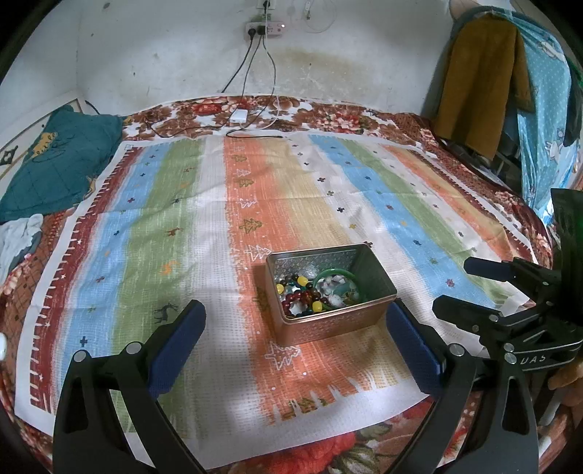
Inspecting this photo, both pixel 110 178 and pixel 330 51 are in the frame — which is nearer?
pixel 110 178

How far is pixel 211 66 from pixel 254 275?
102.7 centimetres

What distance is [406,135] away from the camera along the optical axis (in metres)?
1.021

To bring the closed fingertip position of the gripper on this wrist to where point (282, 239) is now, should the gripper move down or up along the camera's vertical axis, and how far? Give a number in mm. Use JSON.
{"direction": "up", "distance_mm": 37}

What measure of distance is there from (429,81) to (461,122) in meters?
0.380

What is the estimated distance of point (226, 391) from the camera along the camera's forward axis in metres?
0.187

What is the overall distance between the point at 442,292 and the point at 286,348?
287 mm

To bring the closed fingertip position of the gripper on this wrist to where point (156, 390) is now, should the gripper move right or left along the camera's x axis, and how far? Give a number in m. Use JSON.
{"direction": "left", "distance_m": 0.048}

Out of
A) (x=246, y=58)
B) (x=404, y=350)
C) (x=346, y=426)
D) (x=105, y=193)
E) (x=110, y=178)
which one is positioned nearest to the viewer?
(x=404, y=350)

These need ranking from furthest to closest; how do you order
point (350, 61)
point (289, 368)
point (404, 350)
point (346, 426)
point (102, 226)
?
point (350, 61) > point (102, 226) > point (289, 368) > point (346, 426) > point (404, 350)

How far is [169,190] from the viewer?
0.444 metres

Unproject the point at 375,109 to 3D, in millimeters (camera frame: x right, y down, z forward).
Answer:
(473, -779, 1108)

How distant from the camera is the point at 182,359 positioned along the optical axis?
7.9 centimetres

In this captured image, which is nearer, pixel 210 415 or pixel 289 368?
pixel 210 415

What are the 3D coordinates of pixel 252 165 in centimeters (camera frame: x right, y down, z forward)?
(-11.4, -19.8, 56.0)

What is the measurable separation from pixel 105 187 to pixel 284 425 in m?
0.647

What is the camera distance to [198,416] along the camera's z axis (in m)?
0.156

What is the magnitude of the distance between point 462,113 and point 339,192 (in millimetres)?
1169

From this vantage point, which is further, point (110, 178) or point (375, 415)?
point (110, 178)

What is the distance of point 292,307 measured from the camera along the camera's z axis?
0.289 metres

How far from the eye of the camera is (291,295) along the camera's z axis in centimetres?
29.7

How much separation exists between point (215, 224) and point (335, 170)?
1.188ft

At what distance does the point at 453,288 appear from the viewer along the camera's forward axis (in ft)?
1.112

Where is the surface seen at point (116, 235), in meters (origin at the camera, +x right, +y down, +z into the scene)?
(-0.335, -0.010, 0.321)

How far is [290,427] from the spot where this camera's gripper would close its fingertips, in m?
0.131

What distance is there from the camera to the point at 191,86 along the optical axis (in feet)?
2.606

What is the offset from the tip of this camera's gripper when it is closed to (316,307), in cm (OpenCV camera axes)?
(2.6, 4.8, 14.1)
